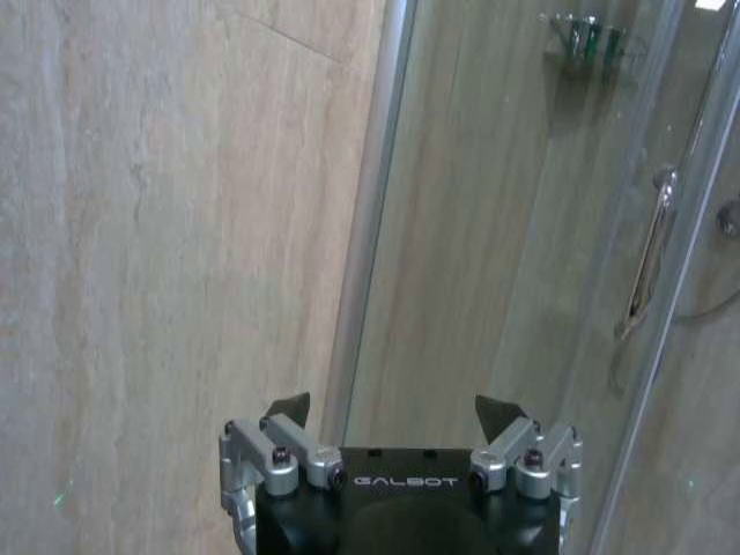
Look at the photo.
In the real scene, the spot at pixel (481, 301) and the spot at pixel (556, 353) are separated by 11 centimetres, point to point.
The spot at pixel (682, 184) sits 41 centimetres from the camera.
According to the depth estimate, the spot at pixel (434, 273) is 60 centimetres from the camera.
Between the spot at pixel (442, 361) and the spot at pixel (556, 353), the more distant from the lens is the spot at pixel (442, 361).
